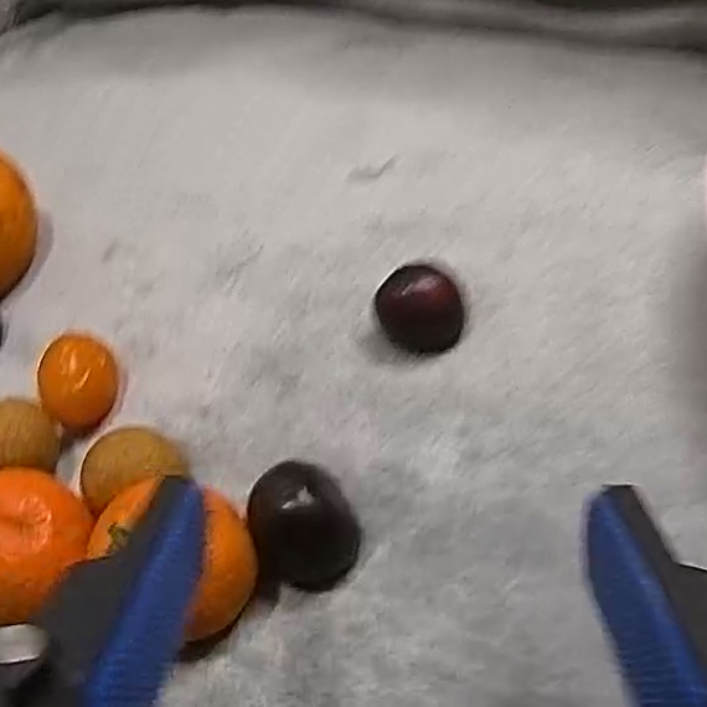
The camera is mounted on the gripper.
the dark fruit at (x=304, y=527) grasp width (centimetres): 2
